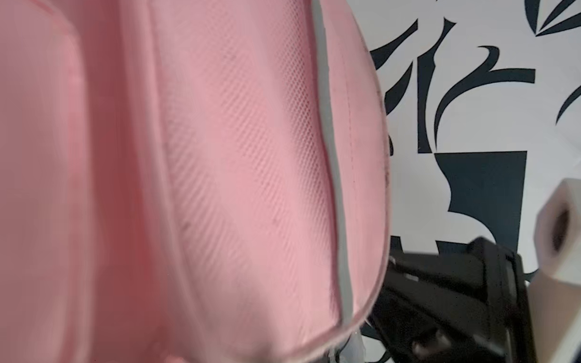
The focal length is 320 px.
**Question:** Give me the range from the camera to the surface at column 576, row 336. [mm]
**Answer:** 153 mm

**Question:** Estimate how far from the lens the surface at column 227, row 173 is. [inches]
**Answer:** 3.5 in

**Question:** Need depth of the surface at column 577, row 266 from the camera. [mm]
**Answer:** 137 mm

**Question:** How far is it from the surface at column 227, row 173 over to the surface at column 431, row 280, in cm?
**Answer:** 14.3 cm

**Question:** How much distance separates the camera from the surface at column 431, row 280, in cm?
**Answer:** 18.4 cm

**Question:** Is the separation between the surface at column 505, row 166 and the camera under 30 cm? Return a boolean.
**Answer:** false

